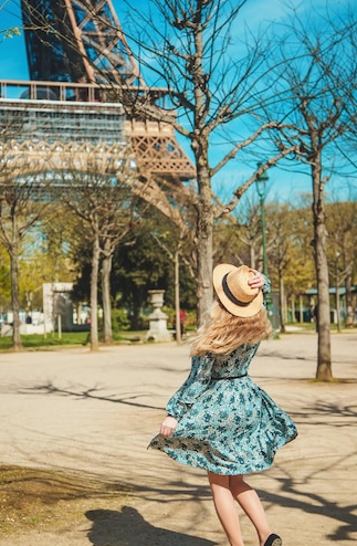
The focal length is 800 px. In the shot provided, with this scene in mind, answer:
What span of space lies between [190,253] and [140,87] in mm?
26958

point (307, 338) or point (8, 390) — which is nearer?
point (8, 390)

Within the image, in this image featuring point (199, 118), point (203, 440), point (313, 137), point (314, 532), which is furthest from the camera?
point (313, 137)

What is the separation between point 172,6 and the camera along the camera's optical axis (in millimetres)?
8796

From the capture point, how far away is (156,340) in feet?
113

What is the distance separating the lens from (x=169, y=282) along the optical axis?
45.5m

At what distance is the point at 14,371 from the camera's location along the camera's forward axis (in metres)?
19.4

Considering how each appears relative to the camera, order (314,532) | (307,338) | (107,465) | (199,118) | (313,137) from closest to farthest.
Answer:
(314,532), (107,465), (199,118), (313,137), (307,338)

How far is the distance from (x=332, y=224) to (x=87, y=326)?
20.2m

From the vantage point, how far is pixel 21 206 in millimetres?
29387

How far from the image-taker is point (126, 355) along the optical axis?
24.8 meters

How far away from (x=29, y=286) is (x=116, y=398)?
3576 centimetres

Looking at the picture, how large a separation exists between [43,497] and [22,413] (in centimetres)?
571

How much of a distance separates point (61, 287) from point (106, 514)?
54169mm

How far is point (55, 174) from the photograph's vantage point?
3499cm

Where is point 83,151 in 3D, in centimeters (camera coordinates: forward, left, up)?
(4183, 498, 634)

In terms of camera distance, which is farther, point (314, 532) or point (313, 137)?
point (313, 137)

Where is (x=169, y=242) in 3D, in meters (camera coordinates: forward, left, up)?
(43.83, 0.48, 1.66)

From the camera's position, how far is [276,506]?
5.64 m

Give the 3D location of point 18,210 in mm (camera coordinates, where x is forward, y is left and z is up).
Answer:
(29432, 5911, 2303)

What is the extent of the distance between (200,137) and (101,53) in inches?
70.4

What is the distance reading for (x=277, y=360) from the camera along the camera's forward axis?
2007 centimetres

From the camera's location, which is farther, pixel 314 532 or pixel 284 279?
pixel 284 279
